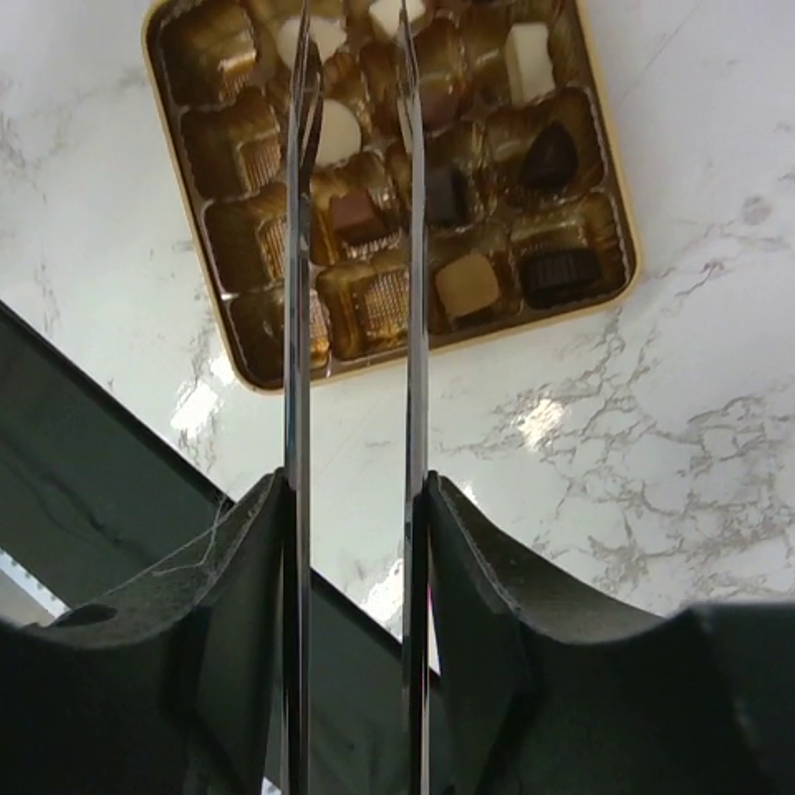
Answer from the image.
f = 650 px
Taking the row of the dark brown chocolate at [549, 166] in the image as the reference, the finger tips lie below it.
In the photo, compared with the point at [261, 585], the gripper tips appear higher.
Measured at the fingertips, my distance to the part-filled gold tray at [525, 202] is 196 mm.
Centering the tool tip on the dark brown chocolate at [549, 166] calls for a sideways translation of 86 mm to the right.
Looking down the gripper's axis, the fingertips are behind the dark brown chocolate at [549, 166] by 182 mm.
